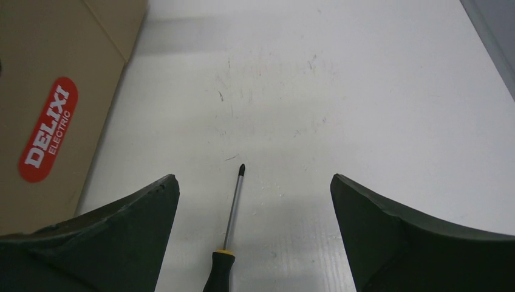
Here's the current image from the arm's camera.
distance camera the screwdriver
About 19.3 centimeters.
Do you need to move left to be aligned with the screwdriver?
Yes
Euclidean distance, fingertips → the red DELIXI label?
The gap is 14.7 centimeters.
